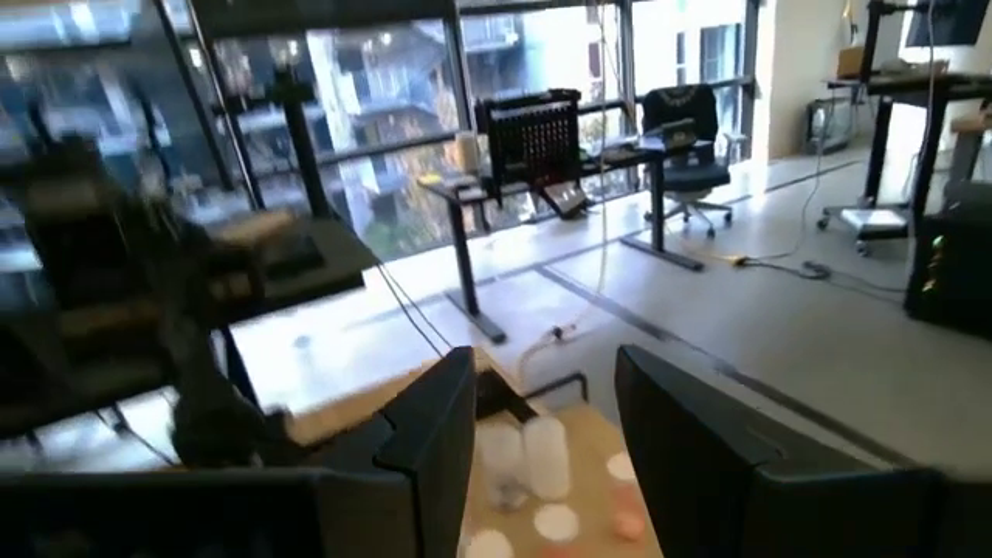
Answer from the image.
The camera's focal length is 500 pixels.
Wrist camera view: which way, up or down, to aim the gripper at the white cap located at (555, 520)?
down
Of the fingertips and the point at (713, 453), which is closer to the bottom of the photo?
the point at (713, 453)
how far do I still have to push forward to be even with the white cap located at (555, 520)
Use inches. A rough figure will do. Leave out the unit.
6
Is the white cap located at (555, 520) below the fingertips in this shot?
yes
